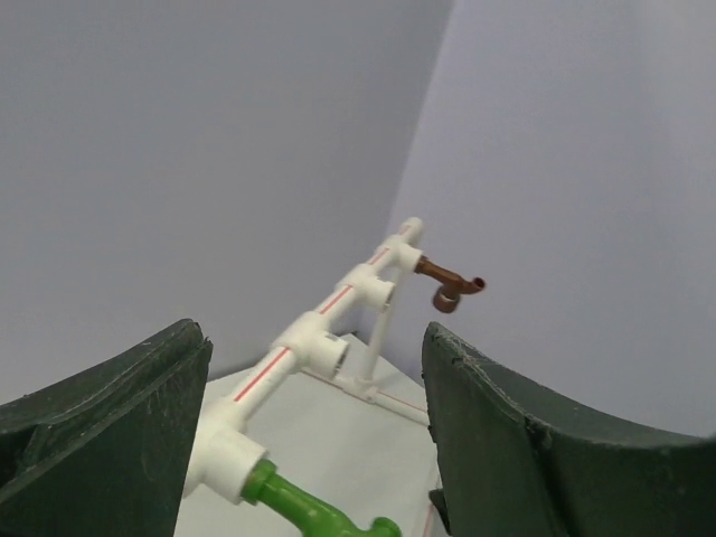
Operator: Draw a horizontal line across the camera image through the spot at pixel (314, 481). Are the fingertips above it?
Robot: yes
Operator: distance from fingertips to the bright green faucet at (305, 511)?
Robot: about 19 centimetres
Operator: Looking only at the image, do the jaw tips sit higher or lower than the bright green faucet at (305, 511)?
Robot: higher
